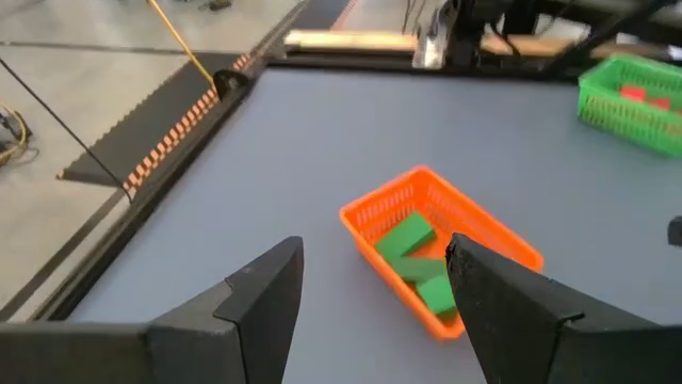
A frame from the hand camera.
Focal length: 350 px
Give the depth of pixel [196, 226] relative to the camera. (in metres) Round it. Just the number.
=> 0.42
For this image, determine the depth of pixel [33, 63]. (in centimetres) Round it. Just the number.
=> 288
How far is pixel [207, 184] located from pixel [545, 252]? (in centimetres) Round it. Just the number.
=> 42
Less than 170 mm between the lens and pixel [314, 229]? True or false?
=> false
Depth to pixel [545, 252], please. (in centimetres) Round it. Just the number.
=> 36
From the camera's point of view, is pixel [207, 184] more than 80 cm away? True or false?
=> false
